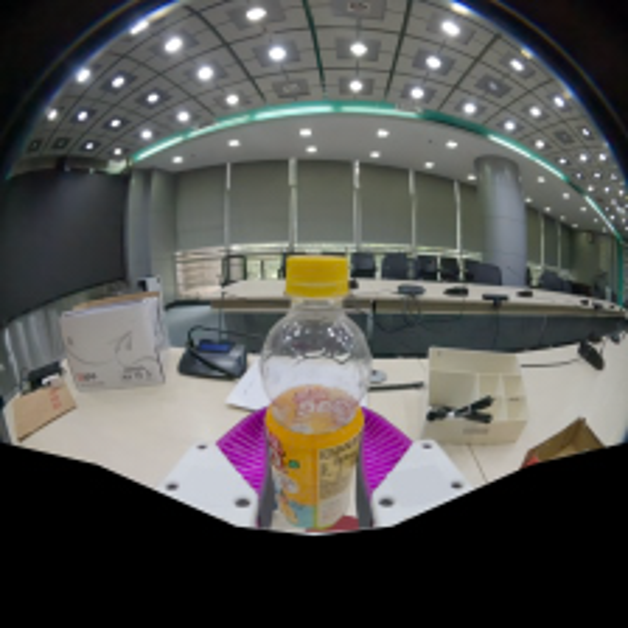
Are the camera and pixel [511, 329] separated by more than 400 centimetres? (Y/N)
N.
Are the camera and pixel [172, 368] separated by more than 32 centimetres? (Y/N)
Y.
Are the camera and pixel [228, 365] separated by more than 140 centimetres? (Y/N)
N.
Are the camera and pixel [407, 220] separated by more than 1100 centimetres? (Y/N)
N.
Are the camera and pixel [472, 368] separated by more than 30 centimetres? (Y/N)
Y.
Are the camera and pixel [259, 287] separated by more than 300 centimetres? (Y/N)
N.
